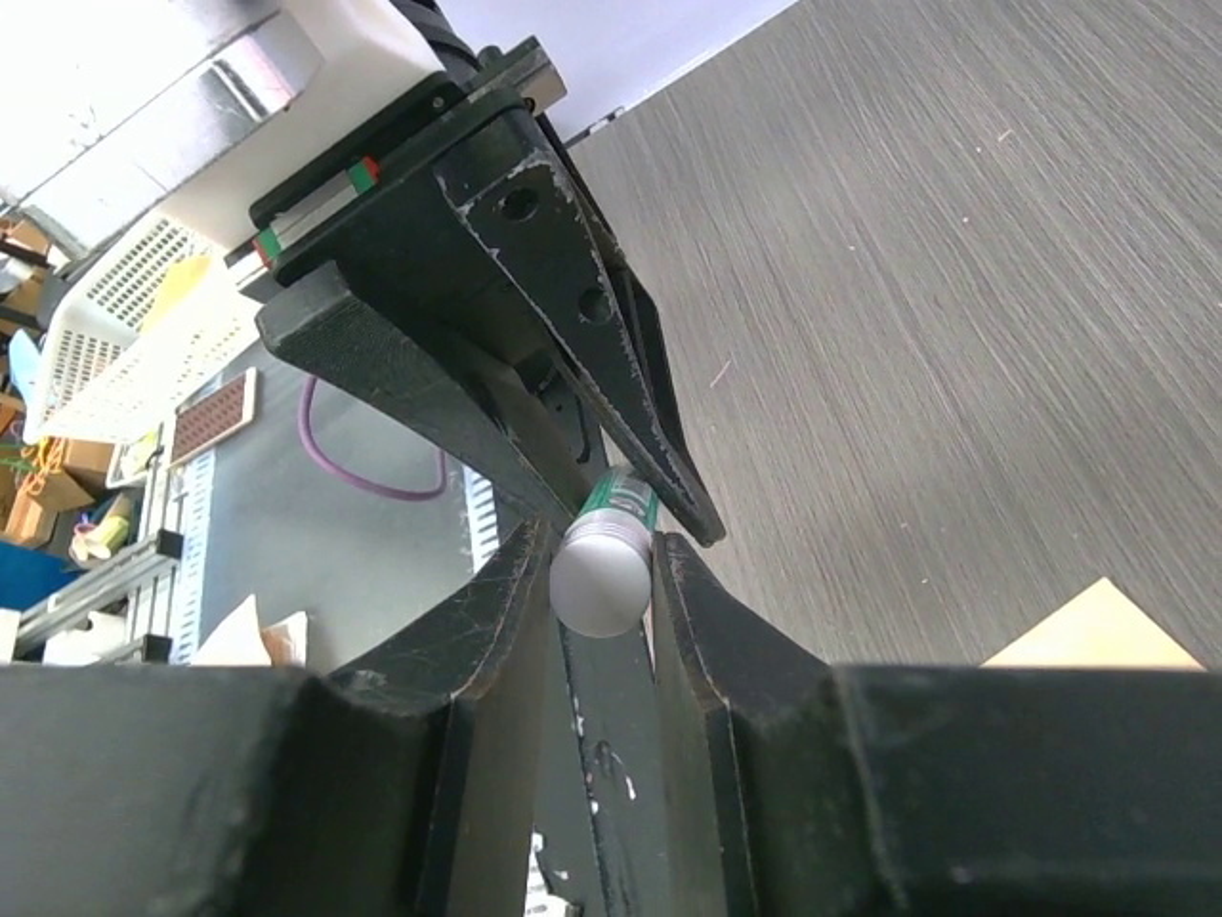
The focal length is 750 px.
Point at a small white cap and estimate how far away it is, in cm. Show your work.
Position in the image: (600, 577)
Edges: (600, 533), (600, 637)
Size in the image = 637 - 533 = 104 px
Physical size ≈ 2.0 cm
Distance from the camera = focal length · physical size / size in the image = 750 · 2.0 / 104 = 14.4 cm
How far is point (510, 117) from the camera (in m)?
0.138
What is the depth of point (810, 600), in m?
0.441
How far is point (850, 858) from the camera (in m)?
0.039
